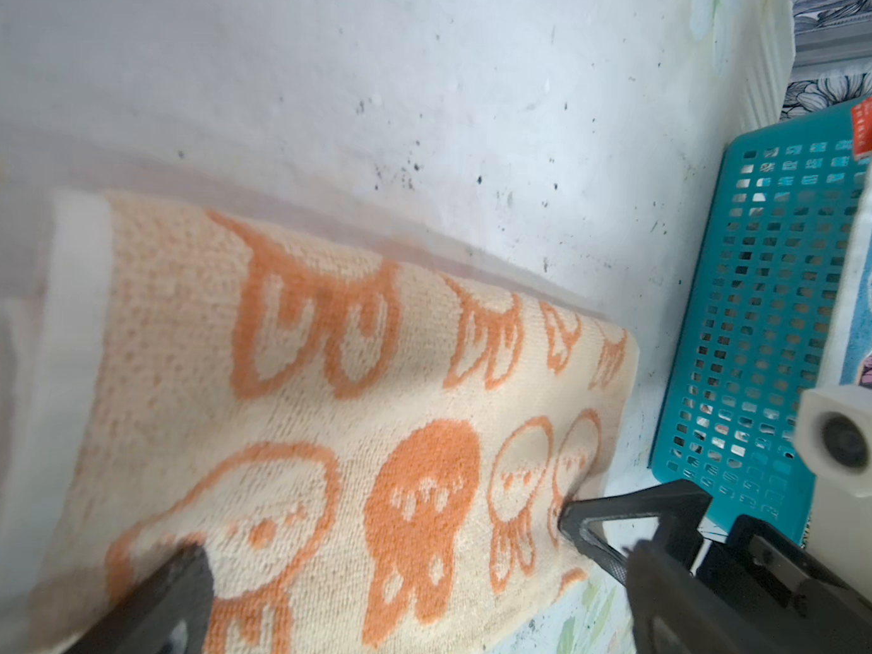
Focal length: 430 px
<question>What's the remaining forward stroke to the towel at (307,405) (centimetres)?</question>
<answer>1.7 centimetres</answer>
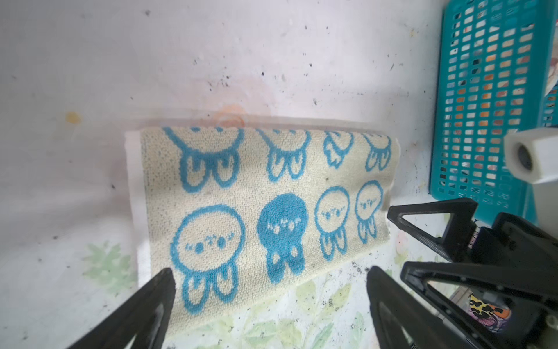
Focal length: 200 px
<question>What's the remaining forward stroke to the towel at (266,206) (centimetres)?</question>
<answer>6.4 centimetres</answer>
